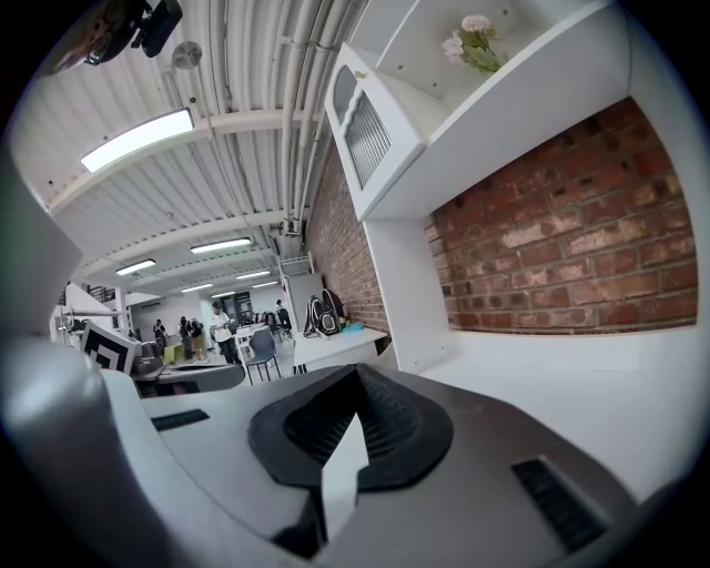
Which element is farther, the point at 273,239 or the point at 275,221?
the point at 273,239

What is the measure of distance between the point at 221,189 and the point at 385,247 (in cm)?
272.8

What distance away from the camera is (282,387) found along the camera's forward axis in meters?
0.073

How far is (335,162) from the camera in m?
1.349

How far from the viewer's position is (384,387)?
0.253ft

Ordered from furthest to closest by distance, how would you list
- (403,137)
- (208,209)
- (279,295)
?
(279,295) > (208,209) > (403,137)

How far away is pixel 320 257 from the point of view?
8.686ft

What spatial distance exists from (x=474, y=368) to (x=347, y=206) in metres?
1.331

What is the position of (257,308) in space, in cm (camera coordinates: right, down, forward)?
(-234.6, 62.7, 360.6)

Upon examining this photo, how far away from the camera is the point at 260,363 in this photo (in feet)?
6.706

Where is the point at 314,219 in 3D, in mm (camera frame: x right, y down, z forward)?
(-673, -1007, 2516)

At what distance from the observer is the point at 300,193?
2.053 m

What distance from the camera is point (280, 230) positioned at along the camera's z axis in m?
3.309

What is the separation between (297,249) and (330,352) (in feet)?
10.812

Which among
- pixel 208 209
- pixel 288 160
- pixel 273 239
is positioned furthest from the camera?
pixel 273 239

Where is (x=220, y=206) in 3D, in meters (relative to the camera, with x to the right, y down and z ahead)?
(-2.242, -1.242, 2.156)

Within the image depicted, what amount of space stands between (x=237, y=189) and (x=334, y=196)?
5.406 feet

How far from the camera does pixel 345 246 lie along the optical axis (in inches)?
60.68

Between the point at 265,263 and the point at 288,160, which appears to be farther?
the point at 265,263

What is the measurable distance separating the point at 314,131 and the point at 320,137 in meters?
0.089

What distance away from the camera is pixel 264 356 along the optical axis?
7.323 feet

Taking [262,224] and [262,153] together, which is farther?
[262,224]

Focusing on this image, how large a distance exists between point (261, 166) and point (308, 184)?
28.29 inches
